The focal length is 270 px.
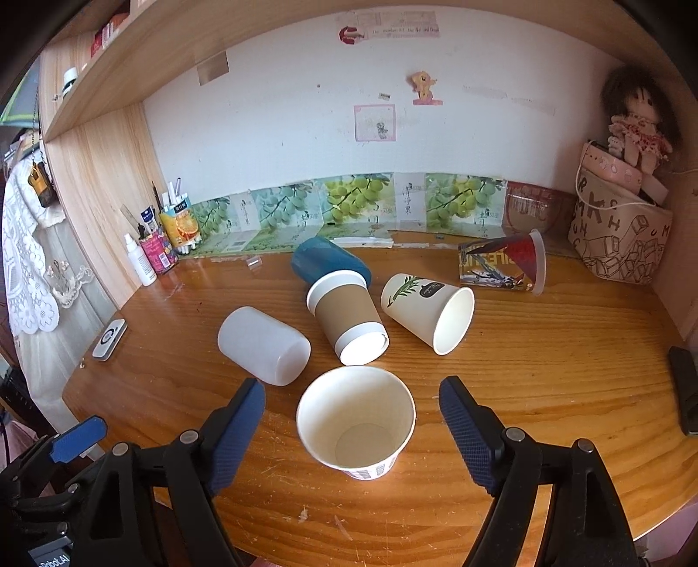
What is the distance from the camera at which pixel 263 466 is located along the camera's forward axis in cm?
20.3

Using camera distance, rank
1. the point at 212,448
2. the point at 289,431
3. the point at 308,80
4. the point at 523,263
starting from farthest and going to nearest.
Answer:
the point at 308,80
the point at 523,263
the point at 289,431
the point at 212,448

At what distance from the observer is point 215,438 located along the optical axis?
70mm

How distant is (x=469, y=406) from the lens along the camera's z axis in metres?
0.086

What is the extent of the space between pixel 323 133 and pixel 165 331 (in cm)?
43.8

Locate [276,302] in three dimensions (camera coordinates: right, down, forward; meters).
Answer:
(-0.109, -0.009, 0.374)

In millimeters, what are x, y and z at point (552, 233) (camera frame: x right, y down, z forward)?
(405, -152, 425)

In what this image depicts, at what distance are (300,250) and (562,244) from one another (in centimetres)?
48.3

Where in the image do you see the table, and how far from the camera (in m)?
(545, 349), 0.251 m

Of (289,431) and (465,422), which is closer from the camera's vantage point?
(465,422)

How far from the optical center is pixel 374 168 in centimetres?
44.2

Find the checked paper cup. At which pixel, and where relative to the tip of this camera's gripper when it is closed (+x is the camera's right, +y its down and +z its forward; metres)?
(356,421), offset (0.001, 0.047, 0.057)

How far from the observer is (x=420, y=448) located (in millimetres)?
203

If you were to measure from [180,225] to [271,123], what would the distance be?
0.307 meters

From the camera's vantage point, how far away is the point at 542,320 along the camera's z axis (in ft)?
0.926

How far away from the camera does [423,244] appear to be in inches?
17.35

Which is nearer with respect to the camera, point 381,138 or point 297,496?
point 297,496

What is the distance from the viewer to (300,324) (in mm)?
335

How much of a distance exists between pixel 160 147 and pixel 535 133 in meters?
0.817
